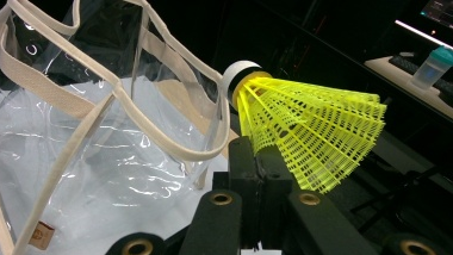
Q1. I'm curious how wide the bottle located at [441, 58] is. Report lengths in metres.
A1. 0.080

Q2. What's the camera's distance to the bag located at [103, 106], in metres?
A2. 0.234

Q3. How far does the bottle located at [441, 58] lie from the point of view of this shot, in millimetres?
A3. 915

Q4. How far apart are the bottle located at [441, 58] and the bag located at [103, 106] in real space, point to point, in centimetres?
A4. 113.7

